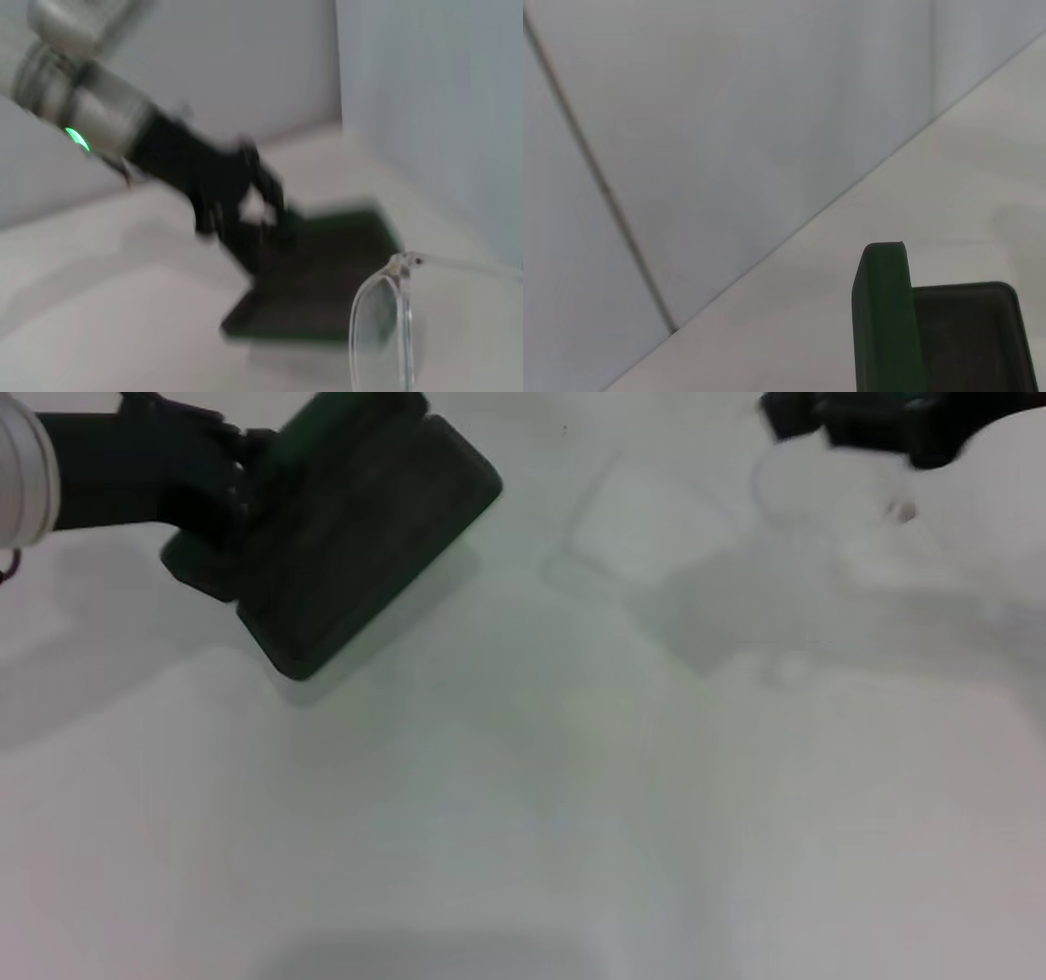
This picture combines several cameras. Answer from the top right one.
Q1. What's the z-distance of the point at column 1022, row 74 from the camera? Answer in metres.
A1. 0.690 metres

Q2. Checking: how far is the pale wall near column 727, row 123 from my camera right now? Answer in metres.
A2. 0.401 metres

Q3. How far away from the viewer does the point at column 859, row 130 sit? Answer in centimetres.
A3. 53.4 centimetres

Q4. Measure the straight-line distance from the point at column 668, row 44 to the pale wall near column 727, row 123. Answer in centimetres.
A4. 8.3 centimetres

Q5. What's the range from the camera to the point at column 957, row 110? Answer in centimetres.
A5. 65.0 centimetres

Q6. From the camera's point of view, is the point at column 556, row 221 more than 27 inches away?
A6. no

